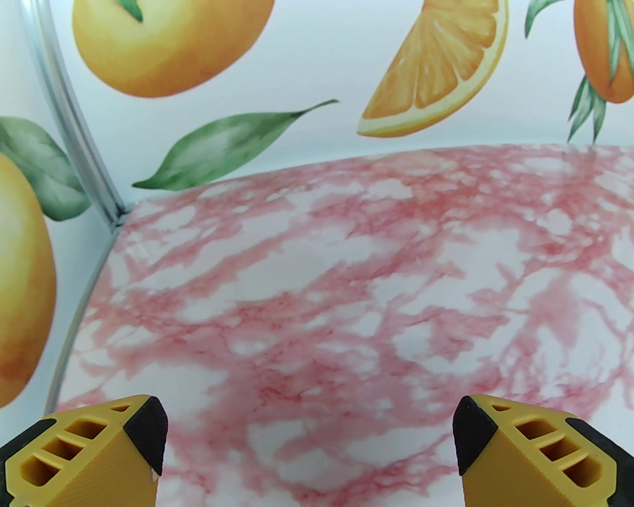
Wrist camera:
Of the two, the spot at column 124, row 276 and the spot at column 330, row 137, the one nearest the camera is the spot at column 124, row 276.
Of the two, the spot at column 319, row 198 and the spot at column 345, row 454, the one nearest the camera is the spot at column 345, row 454.
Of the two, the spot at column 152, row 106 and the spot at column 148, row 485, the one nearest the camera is the spot at column 148, row 485.
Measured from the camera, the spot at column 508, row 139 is 402 mm away.
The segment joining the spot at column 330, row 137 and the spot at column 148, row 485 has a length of 421 mm.
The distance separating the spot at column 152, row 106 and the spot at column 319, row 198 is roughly 254 mm.
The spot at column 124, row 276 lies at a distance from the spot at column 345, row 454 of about 280 mm.
